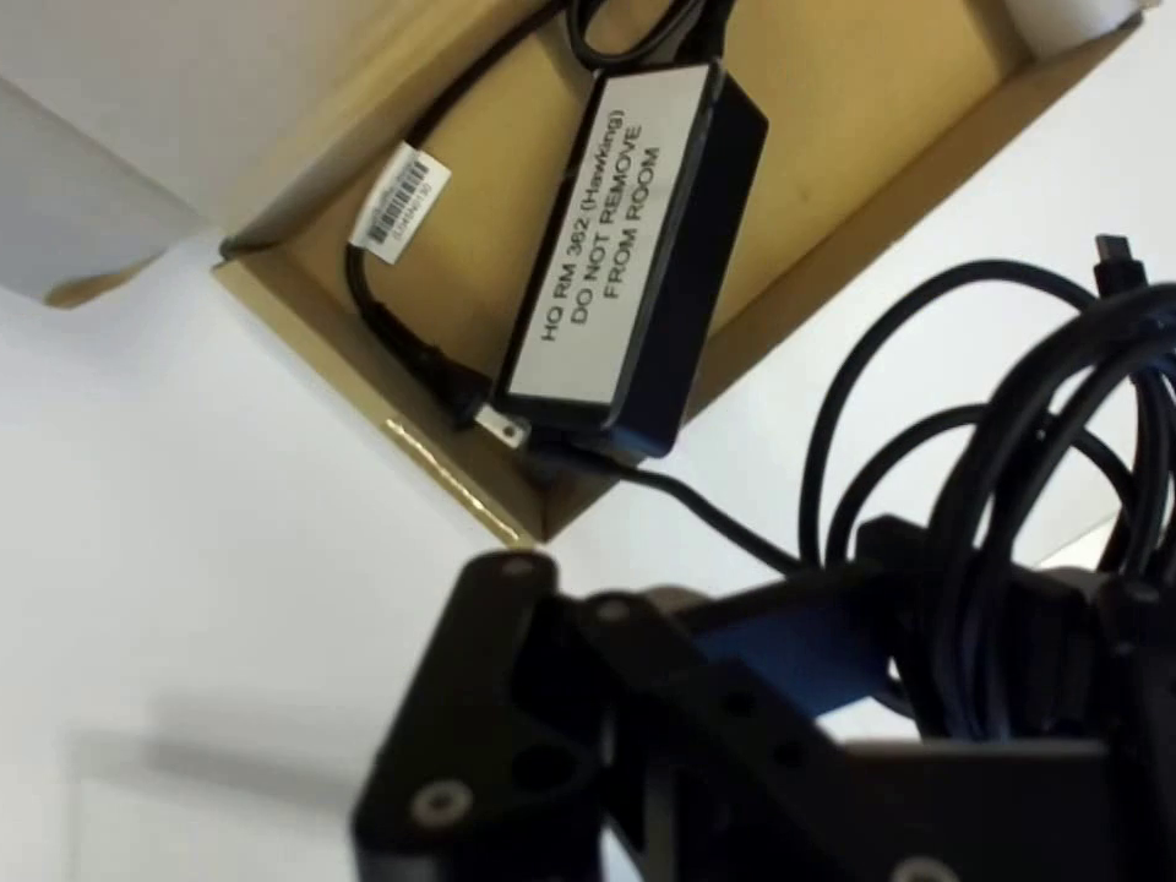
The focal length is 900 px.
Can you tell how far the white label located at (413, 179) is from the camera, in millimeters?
Around 312 millimeters.
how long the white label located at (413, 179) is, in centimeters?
It measures roughly 3.9 centimeters.
